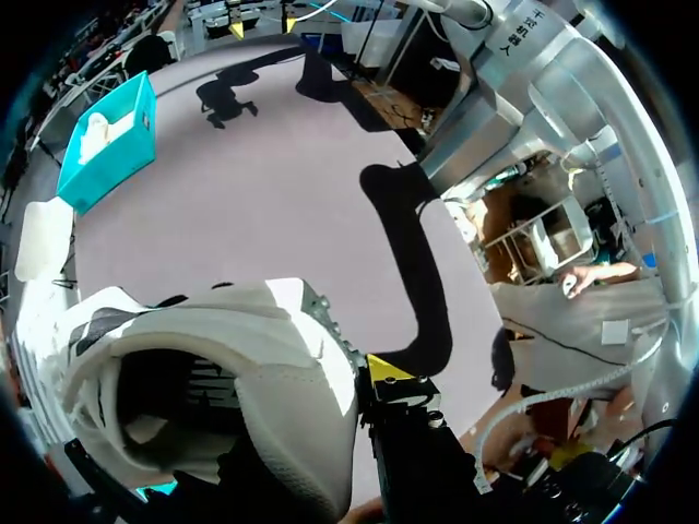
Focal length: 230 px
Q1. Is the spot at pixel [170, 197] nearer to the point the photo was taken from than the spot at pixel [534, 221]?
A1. Yes

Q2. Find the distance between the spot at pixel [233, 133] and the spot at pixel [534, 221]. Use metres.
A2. Approximately 1.818 m

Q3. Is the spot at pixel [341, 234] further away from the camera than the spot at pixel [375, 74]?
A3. No

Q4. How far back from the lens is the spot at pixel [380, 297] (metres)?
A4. Approximately 0.460 m

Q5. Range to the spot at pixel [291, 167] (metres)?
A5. Approximately 0.475 m

